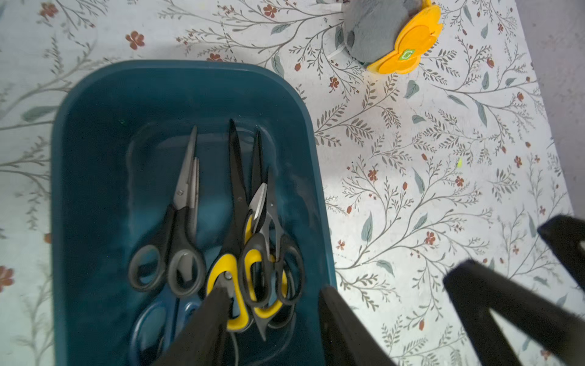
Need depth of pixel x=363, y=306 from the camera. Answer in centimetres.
Looks like 21.6 centimetres.
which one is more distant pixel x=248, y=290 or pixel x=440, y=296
Pixel x=440, y=296 is the farther one.
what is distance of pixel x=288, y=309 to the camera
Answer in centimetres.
Looks like 19.3 centimetres.
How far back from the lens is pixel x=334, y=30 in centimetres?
Its depth is about 24.6 centimetres.
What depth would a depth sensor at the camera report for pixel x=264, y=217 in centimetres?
That's 19.1 centimetres.
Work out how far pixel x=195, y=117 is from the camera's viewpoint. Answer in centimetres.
Depth: 19.7 centimetres.
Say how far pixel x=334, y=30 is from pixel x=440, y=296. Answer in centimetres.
Looks like 32.3 centimetres.
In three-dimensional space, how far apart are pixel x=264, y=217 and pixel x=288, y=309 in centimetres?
It's about 8.5 centimetres.
